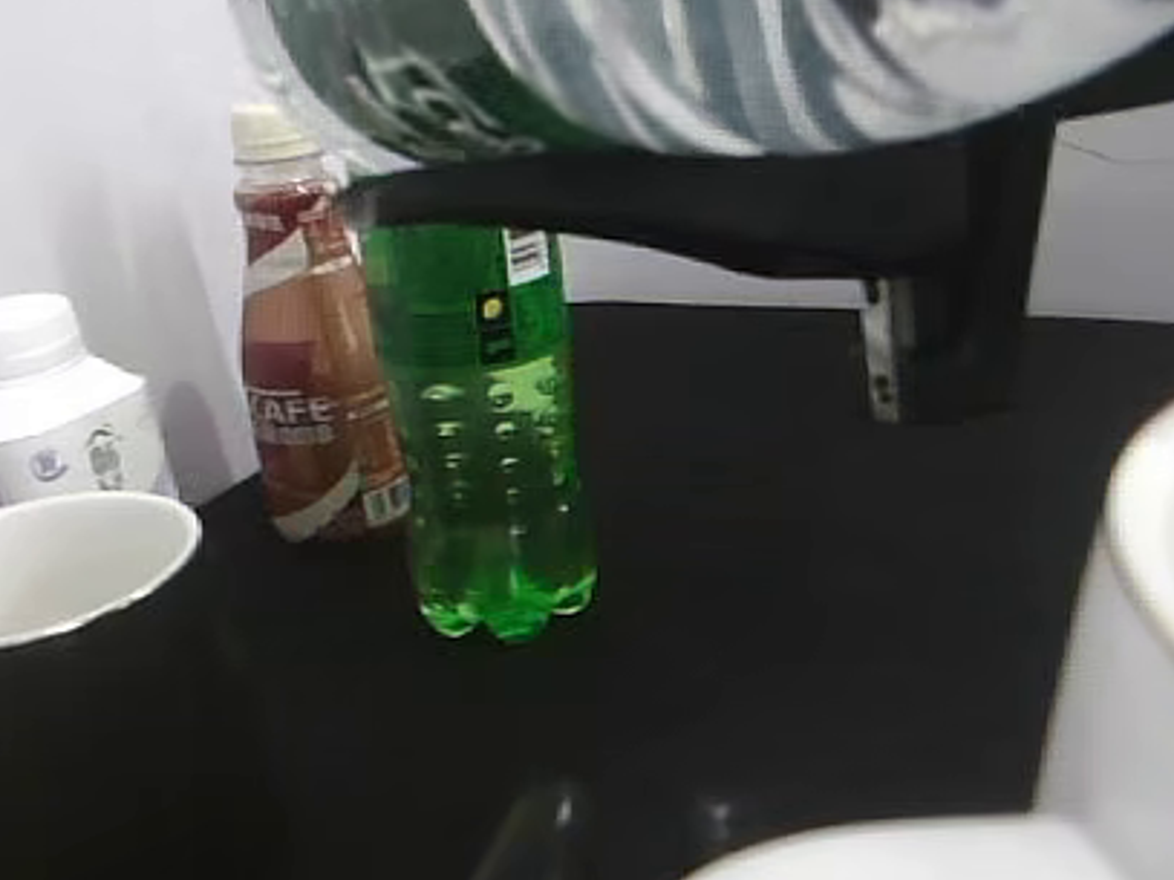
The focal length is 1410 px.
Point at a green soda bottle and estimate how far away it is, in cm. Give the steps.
Location: (471, 313)
Edge pixels: (404, 441), (573, 418)
Size in pixels = sqrt((573 - 404)**2 + (441 - 418)**2) = 171 px
Real size ~ 4.7 cm
Distance = focal length * real size / size in pixels = 1410 * 4.7 / 171 = 38.8 cm
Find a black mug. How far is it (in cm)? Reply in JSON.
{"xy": [47, 688], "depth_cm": 28.2}
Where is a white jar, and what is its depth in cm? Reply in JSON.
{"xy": [36, 419], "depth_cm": 37.4}
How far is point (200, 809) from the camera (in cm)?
31.0
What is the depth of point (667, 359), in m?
0.619
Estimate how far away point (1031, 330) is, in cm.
61.0
